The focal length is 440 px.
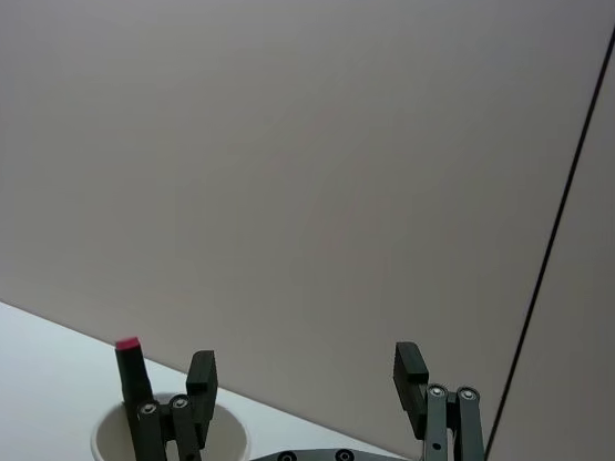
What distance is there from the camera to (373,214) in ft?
1.446

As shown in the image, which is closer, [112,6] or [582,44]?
[582,44]

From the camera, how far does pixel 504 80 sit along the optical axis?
391 mm

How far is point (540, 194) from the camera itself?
0.393 m

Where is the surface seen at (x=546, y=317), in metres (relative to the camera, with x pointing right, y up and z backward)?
(0.219, -0.080, -0.403)

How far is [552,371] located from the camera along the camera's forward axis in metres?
0.407

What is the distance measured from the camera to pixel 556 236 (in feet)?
1.290

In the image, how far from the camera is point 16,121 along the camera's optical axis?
1.848 ft

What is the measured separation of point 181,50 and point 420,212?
1.034 feet

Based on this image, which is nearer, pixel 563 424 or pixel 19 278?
pixel 563 424

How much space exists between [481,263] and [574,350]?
0.367 feet

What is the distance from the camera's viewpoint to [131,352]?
0.854 feet

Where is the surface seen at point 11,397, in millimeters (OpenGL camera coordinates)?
(-289, -163, -413)

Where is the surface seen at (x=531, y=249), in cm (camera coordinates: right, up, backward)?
(20.3, -1.8, -40.0)

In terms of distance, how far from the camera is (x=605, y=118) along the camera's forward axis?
37.1cm

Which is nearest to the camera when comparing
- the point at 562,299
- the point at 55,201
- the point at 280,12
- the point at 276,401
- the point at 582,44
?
the point at 582,44

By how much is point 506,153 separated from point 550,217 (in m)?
0.069

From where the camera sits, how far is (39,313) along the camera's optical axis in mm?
586

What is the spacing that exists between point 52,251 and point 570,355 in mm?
611

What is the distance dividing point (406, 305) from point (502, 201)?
0.443 ft

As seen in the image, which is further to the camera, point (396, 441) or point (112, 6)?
point (112, 6)

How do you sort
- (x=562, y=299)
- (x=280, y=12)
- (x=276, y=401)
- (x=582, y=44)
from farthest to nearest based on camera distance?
(x=276, y=401) → (x=280, y=12) → (x=562, y=299) → (x=582, y=44)

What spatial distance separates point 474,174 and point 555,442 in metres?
0.264
